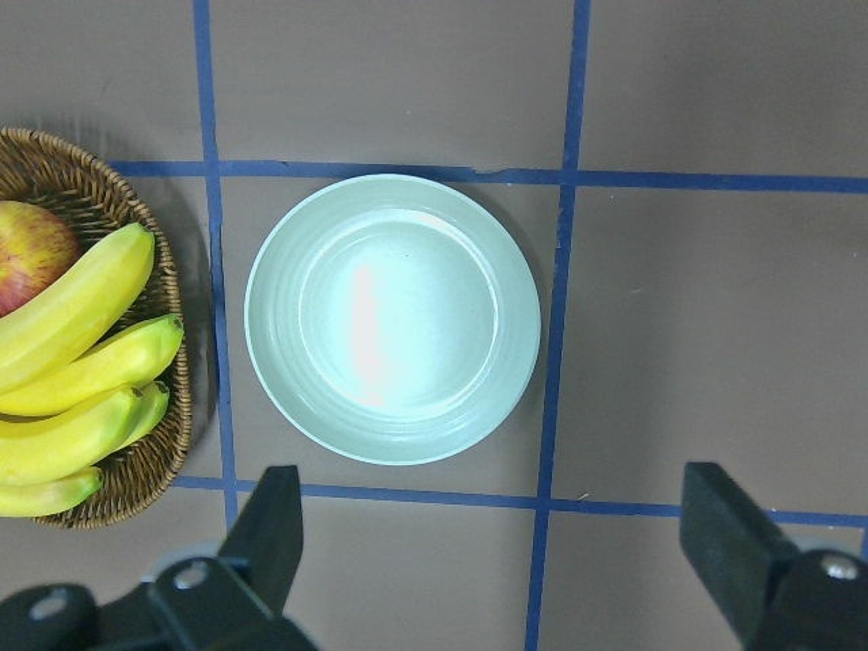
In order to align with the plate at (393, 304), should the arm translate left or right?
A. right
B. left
B
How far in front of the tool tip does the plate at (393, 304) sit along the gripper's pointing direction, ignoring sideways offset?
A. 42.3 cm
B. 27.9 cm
B
